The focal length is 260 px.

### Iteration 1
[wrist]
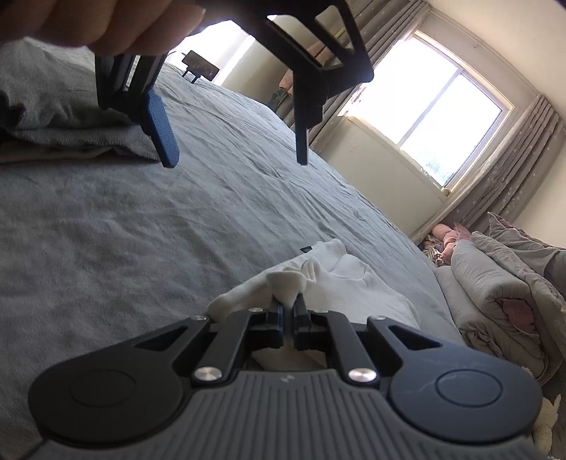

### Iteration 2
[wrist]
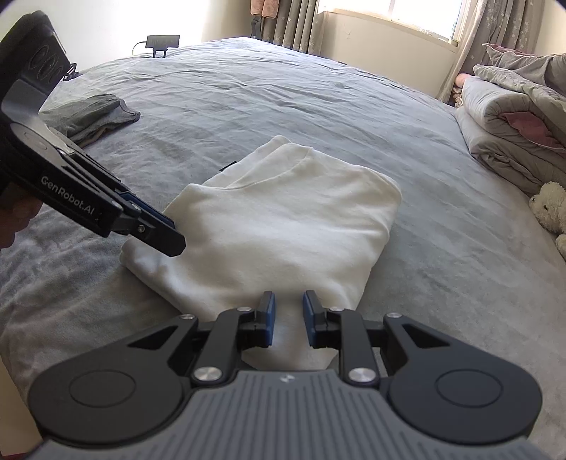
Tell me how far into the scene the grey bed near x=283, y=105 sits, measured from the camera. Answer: 0.52 metres
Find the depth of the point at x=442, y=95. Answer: 1.75 metres
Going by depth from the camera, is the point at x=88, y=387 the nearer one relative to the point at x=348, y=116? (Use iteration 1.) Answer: Yep
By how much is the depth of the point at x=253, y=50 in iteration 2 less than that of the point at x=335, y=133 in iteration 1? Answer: 1.29 metres
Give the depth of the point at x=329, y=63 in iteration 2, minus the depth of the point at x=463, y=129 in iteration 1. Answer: -0.89 metres
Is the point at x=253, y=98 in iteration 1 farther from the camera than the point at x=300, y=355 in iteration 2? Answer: Yep
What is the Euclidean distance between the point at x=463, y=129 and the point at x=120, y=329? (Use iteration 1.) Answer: 3.01 metres
